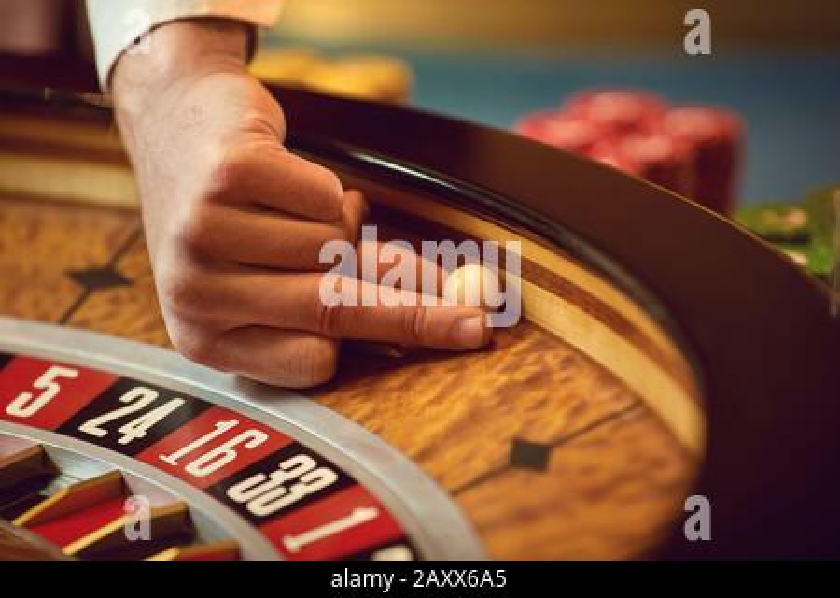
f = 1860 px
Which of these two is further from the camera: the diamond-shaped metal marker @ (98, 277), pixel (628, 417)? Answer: the diamond-shaped metal marker @ (98, 277)
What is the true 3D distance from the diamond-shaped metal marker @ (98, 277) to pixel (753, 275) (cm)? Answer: around 24.4 cm
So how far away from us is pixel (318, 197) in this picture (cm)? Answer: around 57.5 cm
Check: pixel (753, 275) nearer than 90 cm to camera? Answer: yes
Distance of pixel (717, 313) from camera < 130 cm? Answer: yes
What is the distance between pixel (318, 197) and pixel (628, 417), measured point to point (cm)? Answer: around 11.9 cm
